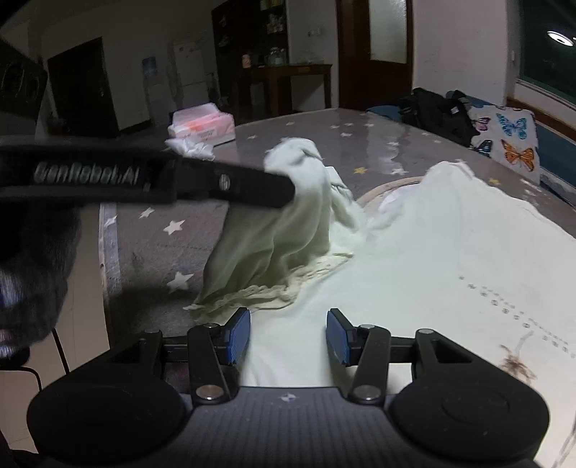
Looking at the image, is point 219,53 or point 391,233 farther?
point 219,53

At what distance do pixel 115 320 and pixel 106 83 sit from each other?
4617 millimetres

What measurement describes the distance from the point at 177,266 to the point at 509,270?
0.328 m

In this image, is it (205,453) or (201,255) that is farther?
(201,255)

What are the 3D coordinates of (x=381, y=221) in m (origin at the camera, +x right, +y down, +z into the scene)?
(0.101, -0.029, 0.275)

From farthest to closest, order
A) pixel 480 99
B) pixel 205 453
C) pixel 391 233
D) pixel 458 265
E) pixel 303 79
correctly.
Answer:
1. pixel 303 79
2. pixel 480 99
3. pixel 391 233
4. pixel 458 265
5. pixel 205 453

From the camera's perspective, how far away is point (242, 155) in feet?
1.430

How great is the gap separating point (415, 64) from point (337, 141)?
6.290 ft

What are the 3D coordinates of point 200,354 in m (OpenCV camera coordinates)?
(-0.027, 0.032, 0.074)

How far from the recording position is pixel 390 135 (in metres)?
0.506

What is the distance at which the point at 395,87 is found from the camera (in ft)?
6.494

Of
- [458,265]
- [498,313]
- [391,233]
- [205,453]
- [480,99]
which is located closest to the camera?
[205,453]

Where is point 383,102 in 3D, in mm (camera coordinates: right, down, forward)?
(913, -1392, 2148)

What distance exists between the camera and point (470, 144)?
113.3cm

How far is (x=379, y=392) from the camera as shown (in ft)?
0.180

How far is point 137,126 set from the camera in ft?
11.765

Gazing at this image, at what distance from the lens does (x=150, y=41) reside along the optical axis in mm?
2913

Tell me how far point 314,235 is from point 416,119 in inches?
56.18

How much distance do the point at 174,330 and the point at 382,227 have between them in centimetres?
21.9

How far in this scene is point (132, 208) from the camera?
32.5 centimetres

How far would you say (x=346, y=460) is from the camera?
3.5 centimetres

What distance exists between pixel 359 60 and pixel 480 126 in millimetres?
1660
